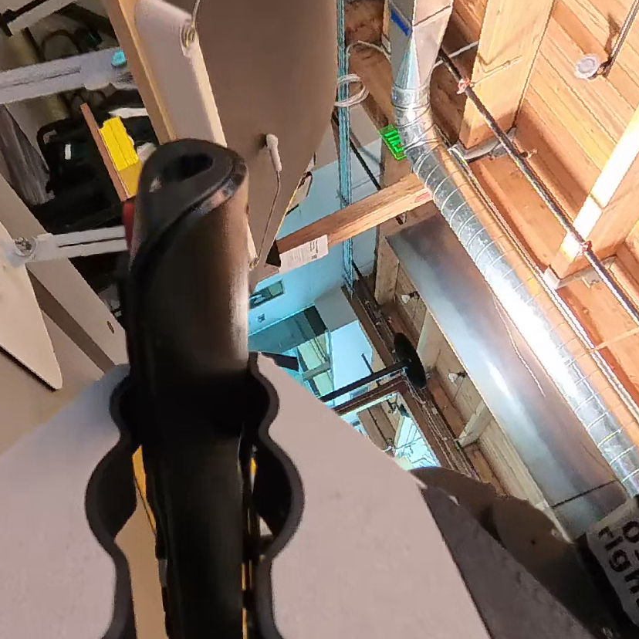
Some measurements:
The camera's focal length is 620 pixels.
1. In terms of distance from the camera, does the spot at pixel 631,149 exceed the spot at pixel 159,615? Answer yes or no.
yes
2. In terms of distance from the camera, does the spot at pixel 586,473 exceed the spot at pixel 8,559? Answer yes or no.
yes
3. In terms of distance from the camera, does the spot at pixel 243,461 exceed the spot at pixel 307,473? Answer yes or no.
yes
